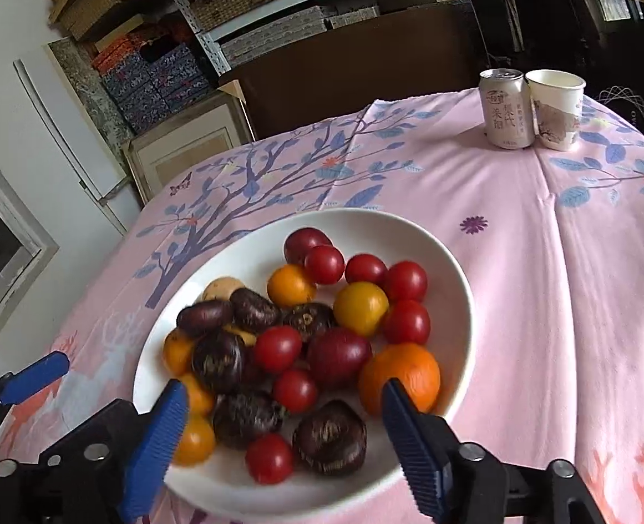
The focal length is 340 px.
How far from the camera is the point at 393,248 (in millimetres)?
266

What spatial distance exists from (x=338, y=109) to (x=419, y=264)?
3.381 feet

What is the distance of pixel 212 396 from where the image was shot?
0.209 m

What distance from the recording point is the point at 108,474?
0.186 feet

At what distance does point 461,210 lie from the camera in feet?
0.998

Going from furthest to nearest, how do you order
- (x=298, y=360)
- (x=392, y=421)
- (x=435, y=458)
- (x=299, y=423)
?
(x=298, y=360) > (x=299, y=423) > (x=392, y=421) > (x=435, y=458)

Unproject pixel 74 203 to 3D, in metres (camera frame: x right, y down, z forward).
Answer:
(-1.037, -0.278, 1.166)

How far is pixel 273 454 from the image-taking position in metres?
0.161

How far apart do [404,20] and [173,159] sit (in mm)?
1043

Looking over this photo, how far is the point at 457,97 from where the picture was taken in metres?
0.504

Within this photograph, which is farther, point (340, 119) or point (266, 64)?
point (266, 64)

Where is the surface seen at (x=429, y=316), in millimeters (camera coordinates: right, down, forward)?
(67, 33, 205)

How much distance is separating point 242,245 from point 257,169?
0.901 ft

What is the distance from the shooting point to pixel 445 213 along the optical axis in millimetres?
308

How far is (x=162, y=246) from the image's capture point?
0.479 metres

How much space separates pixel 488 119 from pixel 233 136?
1043 mm

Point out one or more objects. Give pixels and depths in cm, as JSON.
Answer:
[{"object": "plate", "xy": [445, 262], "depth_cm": 22.1}]

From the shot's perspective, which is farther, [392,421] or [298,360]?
[298,360]
